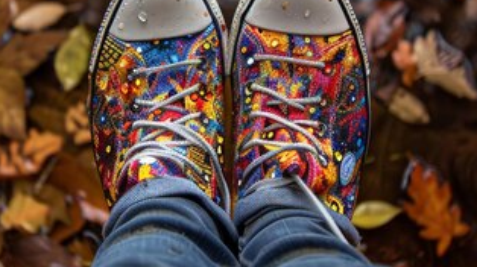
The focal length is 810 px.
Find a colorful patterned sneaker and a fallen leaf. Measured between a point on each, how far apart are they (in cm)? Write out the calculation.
Colorful patterned sneaker: at (301, 82), depth: about 64.7 cm
Fallen leaf: at (433, 207), depth: about 60.3 cm
Difference in the image plane: about 13.1 cm
Depth difference = 64.7 - 60.3 = 4.4 cm
Straight-line distance = sqrt(difference in the image plane^2 + depth difference^2) = sqrt(13.1^2 + 4.4^2) = 13.8 cm
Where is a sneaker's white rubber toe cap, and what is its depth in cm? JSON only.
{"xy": [298, 6], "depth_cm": 64.5}
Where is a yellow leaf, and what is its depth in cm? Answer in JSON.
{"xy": [73, 58], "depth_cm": 66.4}
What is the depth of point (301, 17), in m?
0.648
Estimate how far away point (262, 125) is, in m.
0.613
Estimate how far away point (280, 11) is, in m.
0.649
